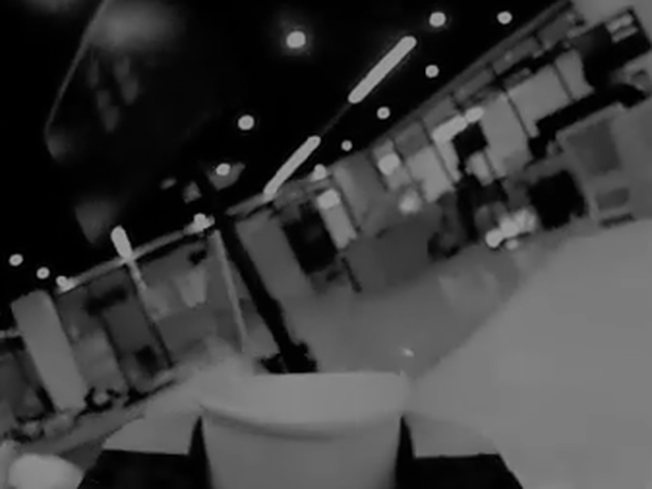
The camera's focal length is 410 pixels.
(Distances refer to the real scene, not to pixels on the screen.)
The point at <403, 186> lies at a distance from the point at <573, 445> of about 5.29 m.
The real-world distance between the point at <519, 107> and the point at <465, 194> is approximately 1.42 m.
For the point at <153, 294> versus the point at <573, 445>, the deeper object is the point at <153, 294>.
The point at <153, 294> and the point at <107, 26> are 5.61 m apart.
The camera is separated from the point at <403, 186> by 5.48 m.
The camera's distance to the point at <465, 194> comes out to 5.02 m.
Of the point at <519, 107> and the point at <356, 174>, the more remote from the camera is the point at <356, 174>.
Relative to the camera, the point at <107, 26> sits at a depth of 0.57 m.
